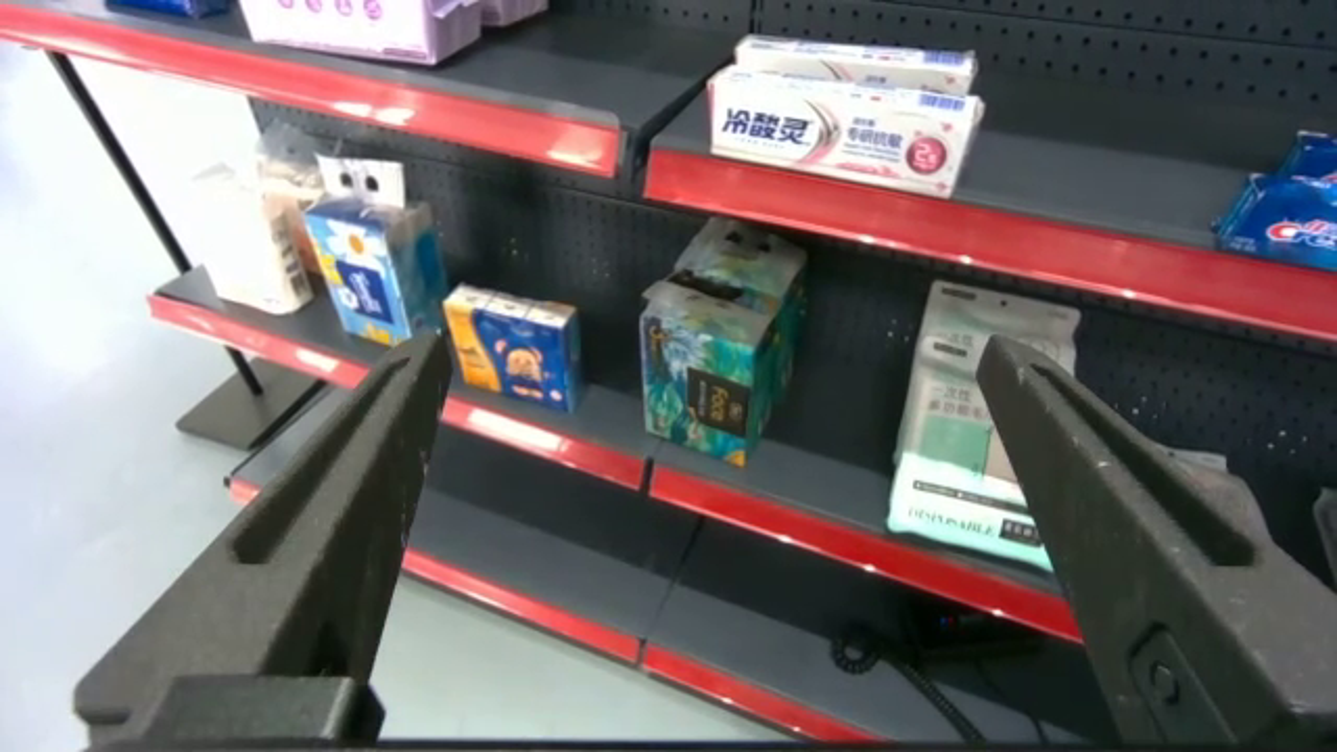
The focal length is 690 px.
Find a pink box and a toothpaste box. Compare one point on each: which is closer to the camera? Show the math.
Pink box: at (356, 34), depth ≈ 63.1 cm
Toothpaste box: at (884, 65), depth ≈ 53.4 cm
Depths: 53.4 < 63.1
Answer: toothpaste box
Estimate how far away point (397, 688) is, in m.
1.06
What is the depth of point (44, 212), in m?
2.12
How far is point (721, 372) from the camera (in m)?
0.72
